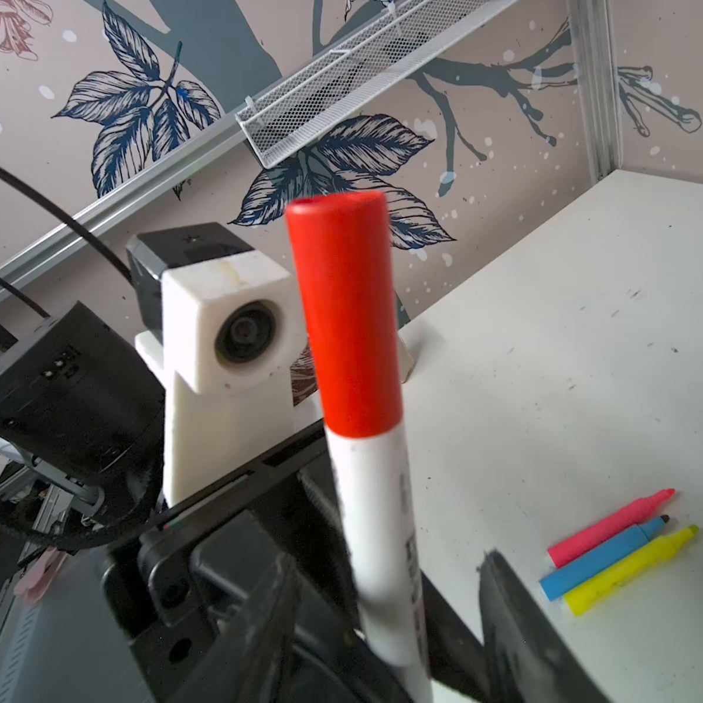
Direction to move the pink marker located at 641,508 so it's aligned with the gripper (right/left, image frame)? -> left
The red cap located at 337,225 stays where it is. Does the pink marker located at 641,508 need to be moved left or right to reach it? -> left
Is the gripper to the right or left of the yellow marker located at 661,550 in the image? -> left
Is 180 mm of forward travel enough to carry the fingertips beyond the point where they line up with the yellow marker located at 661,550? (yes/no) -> Yes
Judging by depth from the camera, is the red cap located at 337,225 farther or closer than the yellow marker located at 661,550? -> closer
